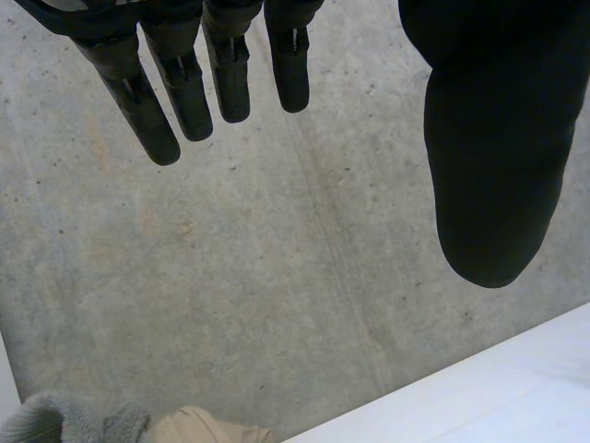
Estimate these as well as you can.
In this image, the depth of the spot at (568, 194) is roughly 0.79 m.
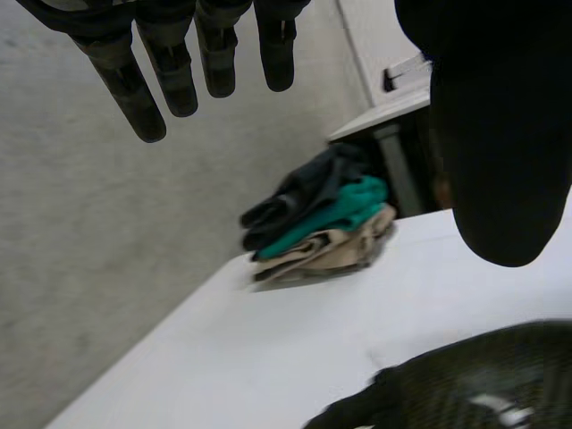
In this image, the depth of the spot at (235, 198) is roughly 1.06 m.
